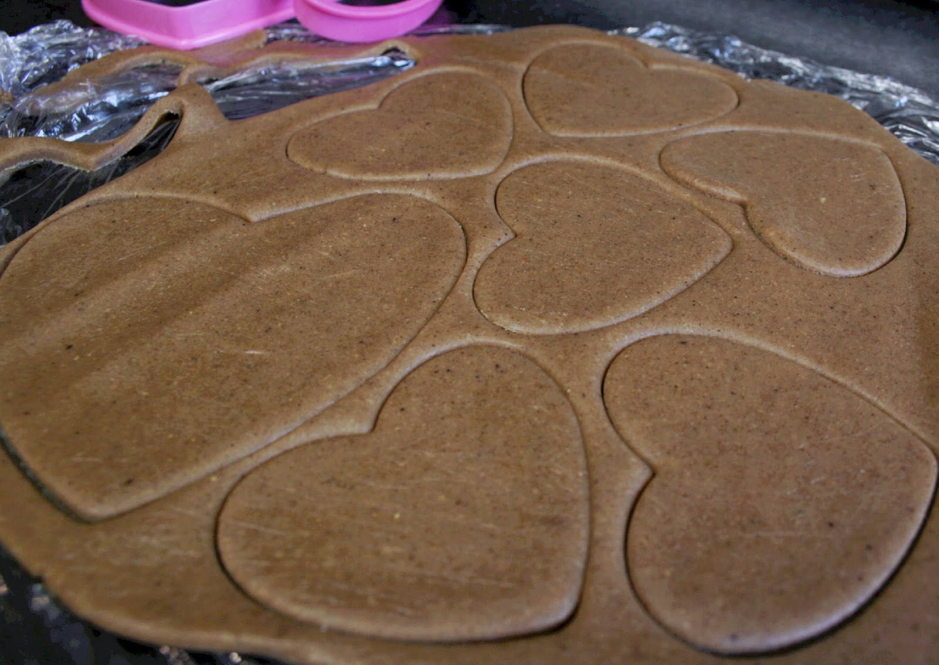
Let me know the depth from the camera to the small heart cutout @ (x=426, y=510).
Approx. 17.8 centimeters.
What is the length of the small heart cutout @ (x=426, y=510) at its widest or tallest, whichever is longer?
Approx. 6.3 centimeters.
